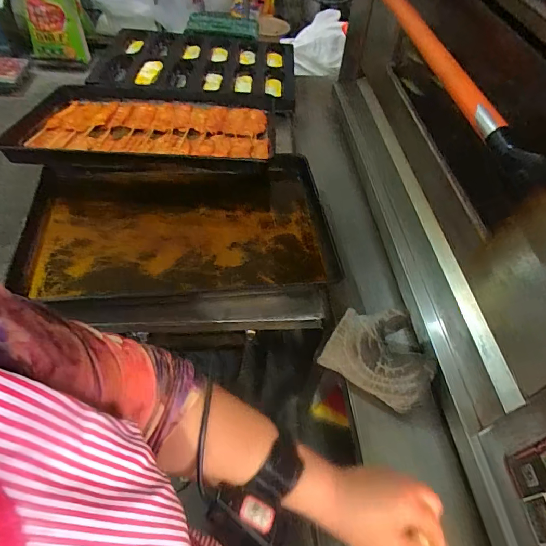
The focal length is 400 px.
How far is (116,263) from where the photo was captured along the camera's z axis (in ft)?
2.609

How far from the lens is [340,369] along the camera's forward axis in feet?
2.241

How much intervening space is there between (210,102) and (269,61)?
1.148 ft

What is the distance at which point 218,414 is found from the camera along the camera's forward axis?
370mm

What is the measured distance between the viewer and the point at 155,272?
78.5 cm

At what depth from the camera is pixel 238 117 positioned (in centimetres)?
114.4

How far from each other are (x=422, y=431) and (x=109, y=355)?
55.5 cm

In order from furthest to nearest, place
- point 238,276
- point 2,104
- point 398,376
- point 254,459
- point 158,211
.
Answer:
point 2,104, point 158,211, point 238,276, point 398,376, point 254,459

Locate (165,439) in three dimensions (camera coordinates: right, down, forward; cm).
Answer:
(-9.3, 14.5, 34.8)

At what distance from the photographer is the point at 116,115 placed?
1.062m

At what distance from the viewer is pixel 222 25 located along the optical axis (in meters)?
1.747

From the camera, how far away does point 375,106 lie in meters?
1.128

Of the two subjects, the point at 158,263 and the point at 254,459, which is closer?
the point at 254,459

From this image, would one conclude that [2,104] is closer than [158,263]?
No

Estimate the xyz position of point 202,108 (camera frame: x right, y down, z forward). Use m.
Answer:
(-0.196, -0.453, 1.107)

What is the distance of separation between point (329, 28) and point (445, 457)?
1543 millimetres

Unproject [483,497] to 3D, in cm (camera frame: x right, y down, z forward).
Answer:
(30.2, 32.2, 57.6)

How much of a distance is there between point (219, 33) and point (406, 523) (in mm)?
1907

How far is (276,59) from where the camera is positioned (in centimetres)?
139.6

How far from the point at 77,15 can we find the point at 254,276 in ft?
7.815

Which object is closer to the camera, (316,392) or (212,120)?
(212,120)

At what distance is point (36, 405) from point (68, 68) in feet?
9.248

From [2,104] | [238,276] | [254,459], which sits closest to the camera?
[254,459]
